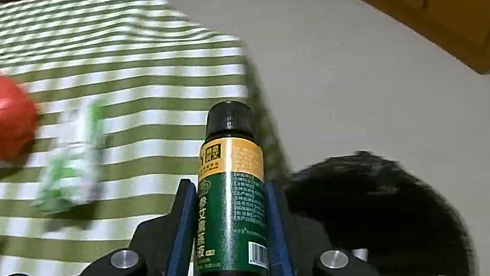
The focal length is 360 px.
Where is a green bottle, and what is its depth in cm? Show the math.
Position in the image: (231, 204)
Endpoints: (198, 197), (265, 197)
Apparent size = 265 - 198 = 67 px
Physical size: about 2.1 cm
Distance from the camera = focal length * physical size / apparent size = 360 * 2.1 / 67 = 11.3 cm
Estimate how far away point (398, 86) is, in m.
1.196
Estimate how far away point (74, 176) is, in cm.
18.7
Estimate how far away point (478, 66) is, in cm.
120.8
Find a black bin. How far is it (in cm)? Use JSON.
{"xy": [396, 222], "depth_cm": 33.2}
